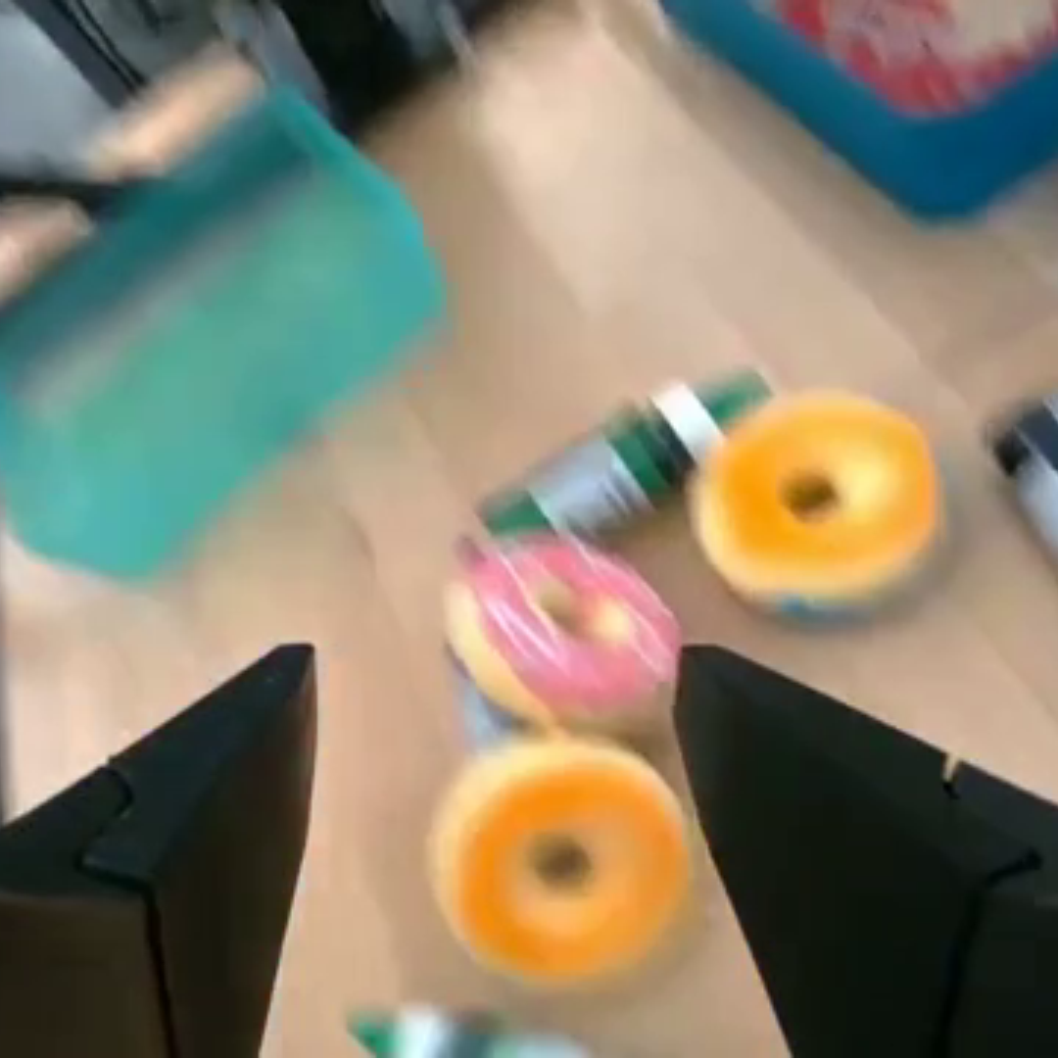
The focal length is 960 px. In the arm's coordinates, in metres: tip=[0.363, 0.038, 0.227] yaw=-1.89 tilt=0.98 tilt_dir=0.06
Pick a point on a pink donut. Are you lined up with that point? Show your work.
Pink donut: at (562, 624)
Going straight down, the gripper lands at: (827, 926)
Offset right in the picture ≈ -0.064 m
Offset up in the picture ≈ 0.099 m
Picture right, in the arm's axes = (cos(yaw), sin(yaw)) = (cos(-1.89), sin(-1.89)) = (-0.314, -0.949)
Picture up, in the arm's axes = (-sin(yaw), cos(yaw)) = (0.949, -0.314)
Move = offset right * picture right + offset up * picture up = -0.064 * (-0.314, -0.949) + 0.099 * (0.949, -0.314) = (0.114, 0.030) m
Goal = tip + move = (0.363, 0.038) + (0.114, 0.030) = (0.477, 0.068) m
Distance to move = sqrt(0.114^2 + 0.030^2) = 0.118 m
Lined up (within 0.02 m)? 0.118 >= 0.02, so no
